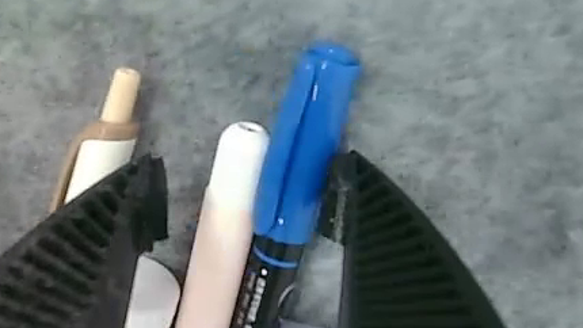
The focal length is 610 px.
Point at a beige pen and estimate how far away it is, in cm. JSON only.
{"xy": [102, 148], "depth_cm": 12.6}
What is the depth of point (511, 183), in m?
0.127
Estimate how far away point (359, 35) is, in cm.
12.2
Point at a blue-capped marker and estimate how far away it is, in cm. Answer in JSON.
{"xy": [313, 114], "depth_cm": 11.9}
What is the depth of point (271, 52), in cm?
12.5
